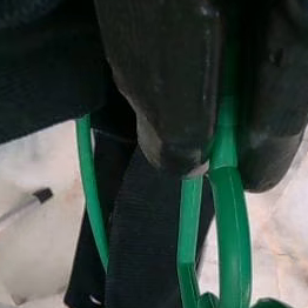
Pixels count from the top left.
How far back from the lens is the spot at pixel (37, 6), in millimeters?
About 88mm.
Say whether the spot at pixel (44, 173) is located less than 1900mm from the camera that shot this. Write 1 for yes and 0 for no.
1
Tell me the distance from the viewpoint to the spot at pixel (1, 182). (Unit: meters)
It's 1.014m away.
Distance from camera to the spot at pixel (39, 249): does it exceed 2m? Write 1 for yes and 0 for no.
0
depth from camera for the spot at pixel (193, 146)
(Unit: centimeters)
That's 7.5cm.
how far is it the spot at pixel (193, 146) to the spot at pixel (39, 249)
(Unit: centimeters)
About 104.7cm, straight-line.
